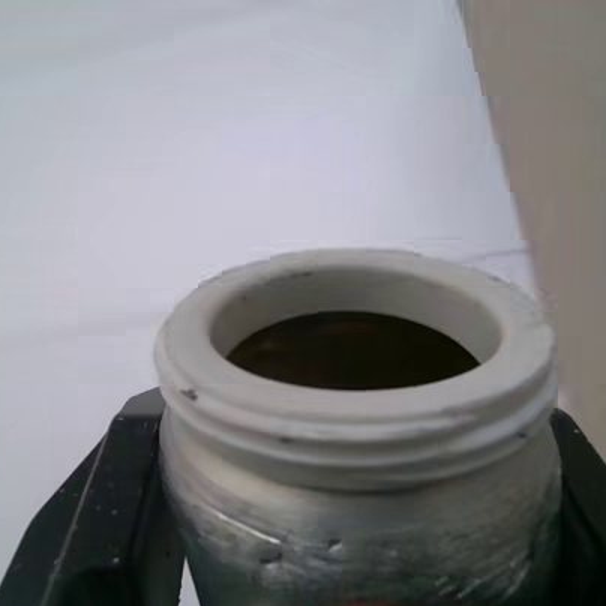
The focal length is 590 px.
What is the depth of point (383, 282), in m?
0.071
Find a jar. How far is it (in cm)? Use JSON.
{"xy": [357, 449], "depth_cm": 5.2}
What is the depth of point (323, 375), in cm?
7.7
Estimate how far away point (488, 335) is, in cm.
6.6
